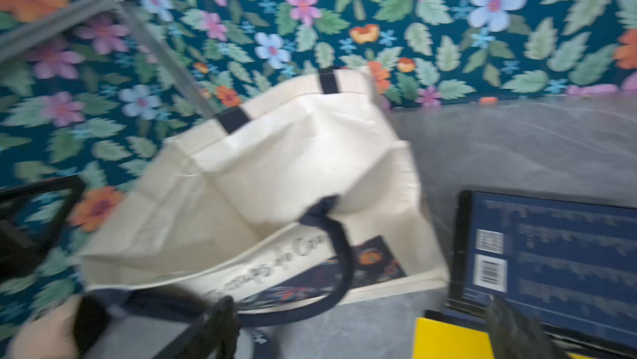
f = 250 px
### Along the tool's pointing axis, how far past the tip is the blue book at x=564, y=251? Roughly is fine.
Roughly 6 inches.

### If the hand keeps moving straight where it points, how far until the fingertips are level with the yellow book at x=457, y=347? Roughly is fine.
Roughly 4 inches.

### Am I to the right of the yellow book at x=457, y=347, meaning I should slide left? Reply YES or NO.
NO.

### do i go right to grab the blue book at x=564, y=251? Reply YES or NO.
YES.

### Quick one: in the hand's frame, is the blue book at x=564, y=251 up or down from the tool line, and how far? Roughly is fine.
5 inches down.

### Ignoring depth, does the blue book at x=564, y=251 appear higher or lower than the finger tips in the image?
Higher.

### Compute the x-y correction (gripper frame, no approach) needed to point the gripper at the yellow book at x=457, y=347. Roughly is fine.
4 inches to the right, 7 inches down.

